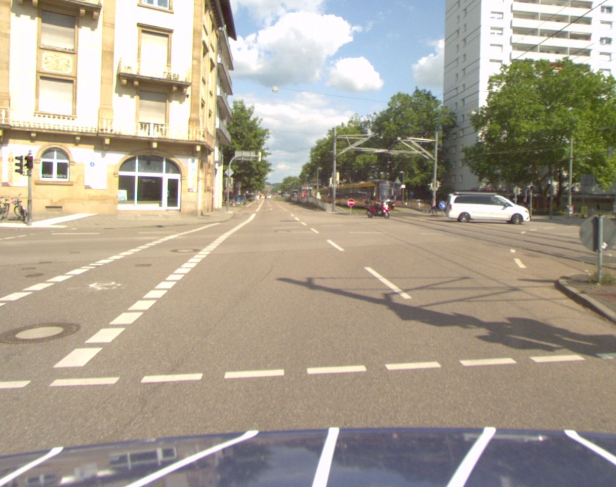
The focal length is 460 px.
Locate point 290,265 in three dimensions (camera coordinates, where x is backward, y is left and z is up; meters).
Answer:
(-10.82, 0.38, -0.47)

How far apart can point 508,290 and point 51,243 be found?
13.6 m

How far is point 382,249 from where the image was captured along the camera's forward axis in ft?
48.0

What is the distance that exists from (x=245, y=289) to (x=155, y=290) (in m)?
1.53

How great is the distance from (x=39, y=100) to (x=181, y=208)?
957 cm

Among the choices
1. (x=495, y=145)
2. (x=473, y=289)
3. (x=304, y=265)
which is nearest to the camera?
(x=473, y=289)

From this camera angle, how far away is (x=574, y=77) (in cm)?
5389

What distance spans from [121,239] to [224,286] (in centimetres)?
948

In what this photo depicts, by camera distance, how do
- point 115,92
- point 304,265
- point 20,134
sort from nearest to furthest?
1. point 304,265
2. point 20,134
3. point 115,92

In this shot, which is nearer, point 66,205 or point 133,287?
point 133,287

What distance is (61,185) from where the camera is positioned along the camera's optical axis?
26.0 meters

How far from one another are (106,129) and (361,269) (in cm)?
2143

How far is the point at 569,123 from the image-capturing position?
170 ft

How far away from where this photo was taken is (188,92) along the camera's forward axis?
93.7 feet

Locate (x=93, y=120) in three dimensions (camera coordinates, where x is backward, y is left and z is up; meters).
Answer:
(-26.41, 12.15, 7.07)

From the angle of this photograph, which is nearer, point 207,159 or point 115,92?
point 115,92

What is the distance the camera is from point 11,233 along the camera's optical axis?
1838 centimetres

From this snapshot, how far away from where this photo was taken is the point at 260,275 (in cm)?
962

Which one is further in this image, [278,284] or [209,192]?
[209,192]

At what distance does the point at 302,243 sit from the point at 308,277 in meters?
6.16

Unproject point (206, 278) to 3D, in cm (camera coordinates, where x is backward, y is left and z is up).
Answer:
(-927, 196, -64)

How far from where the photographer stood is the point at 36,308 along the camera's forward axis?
7.08 meters

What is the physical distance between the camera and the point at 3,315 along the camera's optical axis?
22.0 ft
